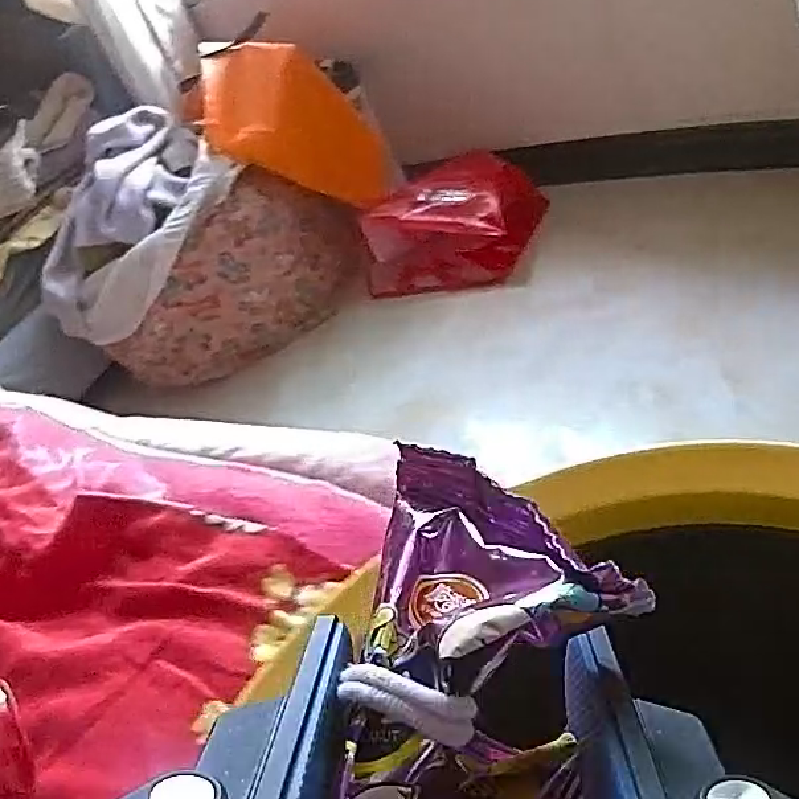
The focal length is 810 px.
### Using the orange bag @ (270, 109) as the anchor, say whether the red bag @ (462, 222) is right or left of it in the image.
A) left
B) right
B)

### Looking at the gripper camera image, is the red bag @ (462, 222) narrower than 21 cm?
A) No
B) Yes
A)

